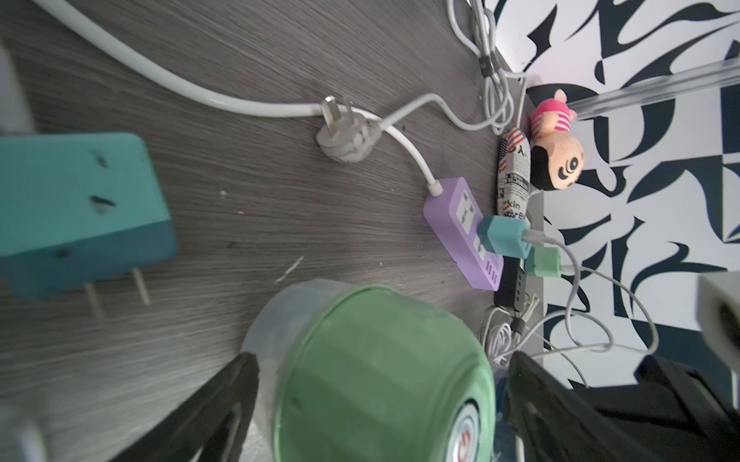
Operator: What lateral offset do the fingertips have to make up to be aligned with the plug @ (348,137)? Answer in cm. Answer in a sentence.
Robot: The left-right offset of the plug @ (348,137) with respect to the end effector is 1.8 cm left.
Operator: What's the straight-line gap from fingertip to the teal charger cube @ (86,226)? Answer in cm. Reply in plain English.
Robot: Distance from the fingertips to the teal charger cube @ (86,226): 10.6 cm.
Operator: For this image, determine the depth of the plug @ (348,137). Answer in cm. Answer in a sentence.
Robot: In camera coordinates, the plug @ (348,137) has a depth of 16.1 cm.
Operator: In this camera frame, is the plug @ (348,137) above or below where the gripper is pointing, i.e. should it move up or down? Answer in a sentence.
Robot: To point right at the plug @ (348,137), the image-frame shift for the gripper is up.
